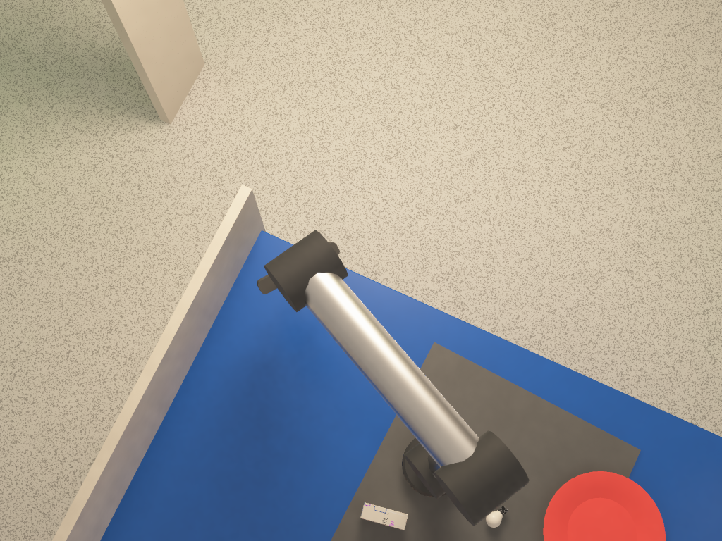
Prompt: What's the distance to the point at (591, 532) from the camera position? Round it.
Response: Approximately 160 cm

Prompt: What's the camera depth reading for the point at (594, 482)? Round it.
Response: Approximately 161 cm

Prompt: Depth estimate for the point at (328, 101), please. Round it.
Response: Approximately 253 cm

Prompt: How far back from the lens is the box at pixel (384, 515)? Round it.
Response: Approximately 153 cm

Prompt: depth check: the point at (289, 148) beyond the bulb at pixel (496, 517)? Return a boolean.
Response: True

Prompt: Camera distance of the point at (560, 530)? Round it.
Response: Approximately 159 cm

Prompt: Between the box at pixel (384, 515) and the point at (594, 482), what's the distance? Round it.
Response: Approximately 40 cm

